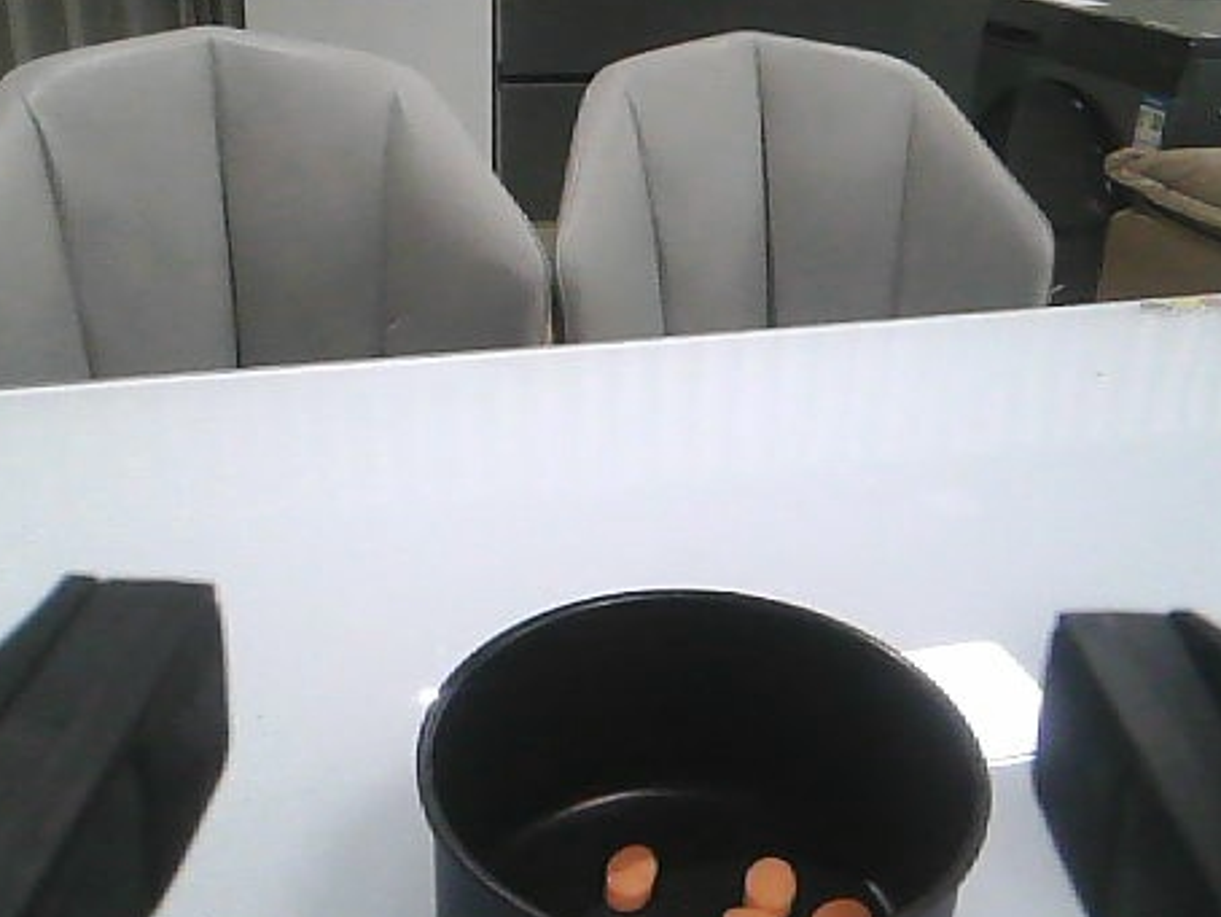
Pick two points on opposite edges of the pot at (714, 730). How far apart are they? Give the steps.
Physical size ≈ 14.9 cm
Edges: (434, 836), (982, 836)
Size in pixels = 982 − 434 = 548 px
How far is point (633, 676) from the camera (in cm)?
47.8
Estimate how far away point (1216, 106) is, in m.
2.003
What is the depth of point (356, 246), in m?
1.141
